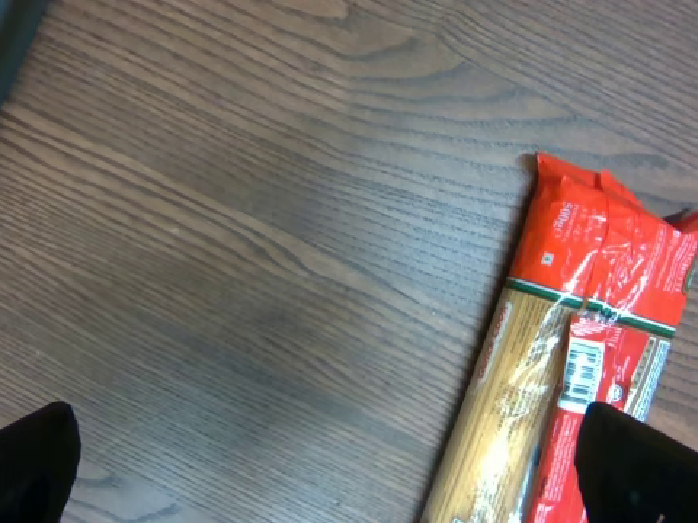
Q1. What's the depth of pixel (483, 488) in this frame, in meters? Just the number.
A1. 0.231

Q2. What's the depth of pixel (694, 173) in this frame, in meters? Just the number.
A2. 0.260

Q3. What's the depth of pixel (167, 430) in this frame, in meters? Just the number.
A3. 0.252

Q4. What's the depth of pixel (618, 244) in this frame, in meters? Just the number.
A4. 0.223

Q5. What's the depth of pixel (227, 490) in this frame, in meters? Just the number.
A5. 0.255

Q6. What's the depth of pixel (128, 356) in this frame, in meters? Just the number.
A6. 0.249

